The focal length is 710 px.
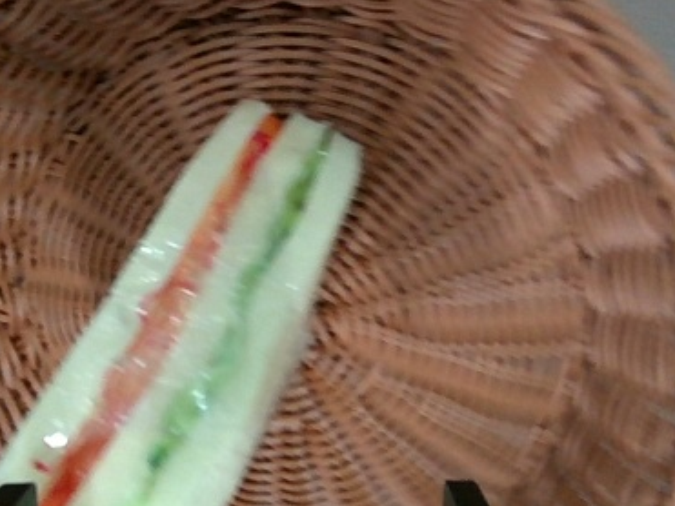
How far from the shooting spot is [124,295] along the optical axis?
0.198m

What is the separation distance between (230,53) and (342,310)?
0.101m

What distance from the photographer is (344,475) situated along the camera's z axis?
27.5cm

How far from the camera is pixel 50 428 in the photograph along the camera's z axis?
0.184 meters

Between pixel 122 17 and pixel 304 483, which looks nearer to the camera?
pixel 122 17

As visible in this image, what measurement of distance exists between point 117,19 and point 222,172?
75mm

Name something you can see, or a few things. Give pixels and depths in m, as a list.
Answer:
- sandwich (202, 346): 0.196 m

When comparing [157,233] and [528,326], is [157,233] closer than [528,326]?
Yes

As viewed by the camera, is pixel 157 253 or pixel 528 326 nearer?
pixel 157 253

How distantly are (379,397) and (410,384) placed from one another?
1.3cm

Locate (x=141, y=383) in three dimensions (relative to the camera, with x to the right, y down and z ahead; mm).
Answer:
(-52, 34, 189)

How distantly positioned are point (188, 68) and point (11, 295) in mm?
117

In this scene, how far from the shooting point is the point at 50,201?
0.886 feet

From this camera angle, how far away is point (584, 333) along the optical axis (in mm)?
241

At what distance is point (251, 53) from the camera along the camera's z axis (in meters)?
0.245

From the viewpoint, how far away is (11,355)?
283 millimetres

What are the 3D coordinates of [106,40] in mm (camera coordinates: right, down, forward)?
(-82, -76, 246)

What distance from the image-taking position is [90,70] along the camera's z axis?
10.00 inches
